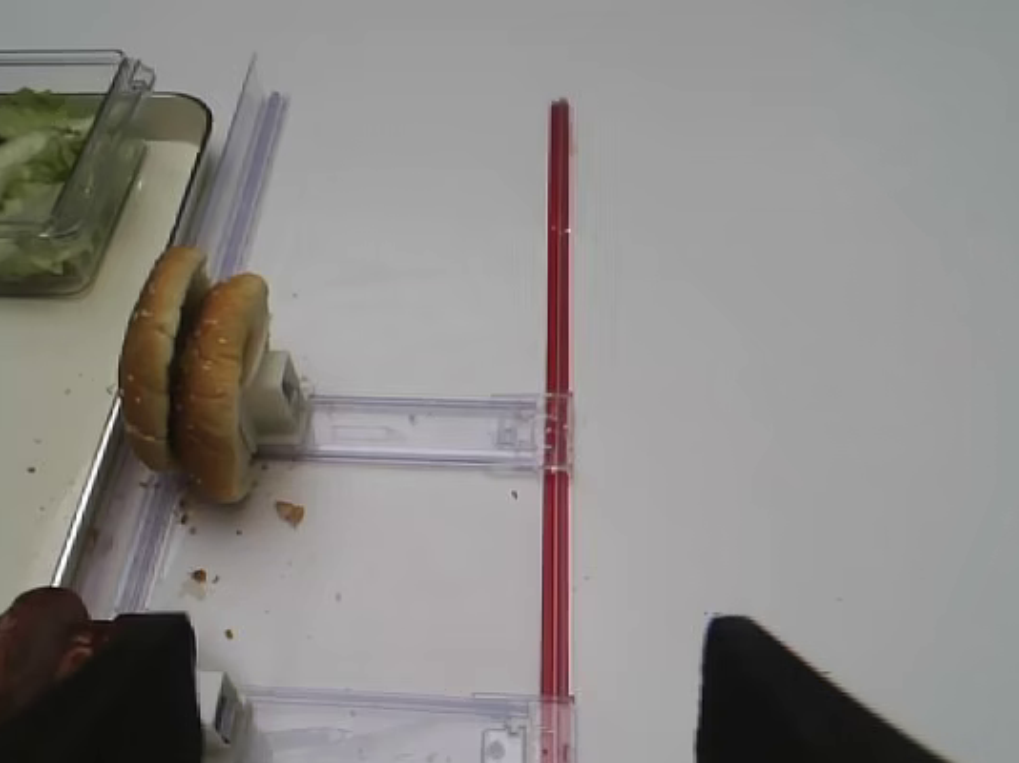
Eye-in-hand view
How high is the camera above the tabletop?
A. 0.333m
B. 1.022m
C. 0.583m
A.
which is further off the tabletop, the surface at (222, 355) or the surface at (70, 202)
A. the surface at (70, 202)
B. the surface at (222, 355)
B.
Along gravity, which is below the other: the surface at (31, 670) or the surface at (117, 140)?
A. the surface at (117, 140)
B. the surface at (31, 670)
A.
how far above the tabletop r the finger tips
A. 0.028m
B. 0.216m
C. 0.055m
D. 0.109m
B.
